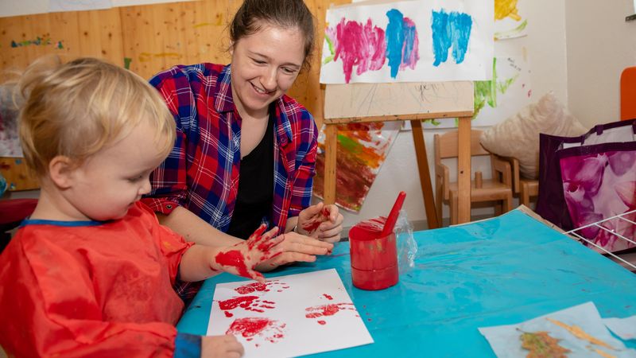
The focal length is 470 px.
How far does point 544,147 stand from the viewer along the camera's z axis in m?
1.84

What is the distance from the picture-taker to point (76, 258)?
28.1 inches

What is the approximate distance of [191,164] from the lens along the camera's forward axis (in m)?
1.33

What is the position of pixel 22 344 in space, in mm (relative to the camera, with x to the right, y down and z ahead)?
(-418, 234, 669)

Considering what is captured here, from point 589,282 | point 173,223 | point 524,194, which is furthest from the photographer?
point 524,194

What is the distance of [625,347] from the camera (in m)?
0.73

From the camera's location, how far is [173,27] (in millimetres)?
2779

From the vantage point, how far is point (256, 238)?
933 mm

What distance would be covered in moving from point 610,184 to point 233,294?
136 centimetres

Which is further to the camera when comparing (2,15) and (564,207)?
(2,15)

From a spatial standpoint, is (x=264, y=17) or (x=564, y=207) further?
(x=564, y=207)

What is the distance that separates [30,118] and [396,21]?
180 centimetres

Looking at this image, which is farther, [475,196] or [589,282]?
[475,196]

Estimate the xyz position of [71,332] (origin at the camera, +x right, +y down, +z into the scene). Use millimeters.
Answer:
(-333, 208, 640)

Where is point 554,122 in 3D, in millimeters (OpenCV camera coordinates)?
(1221, -294, 2441)

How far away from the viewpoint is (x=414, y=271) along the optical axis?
42.3 inches

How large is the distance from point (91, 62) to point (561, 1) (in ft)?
9.52

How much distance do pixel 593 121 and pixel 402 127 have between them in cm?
106

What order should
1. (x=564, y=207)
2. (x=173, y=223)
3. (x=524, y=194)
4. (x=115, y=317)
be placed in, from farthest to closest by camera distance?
1. (x=524, y=194)
2. (x=564, y=207)
3. (x=173, y=223)
4. (x=115, y=317)

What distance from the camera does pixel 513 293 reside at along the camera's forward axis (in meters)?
0.93

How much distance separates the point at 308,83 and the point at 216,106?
1.57 metres

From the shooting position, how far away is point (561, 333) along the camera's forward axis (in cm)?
78

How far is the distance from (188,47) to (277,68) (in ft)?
5.68
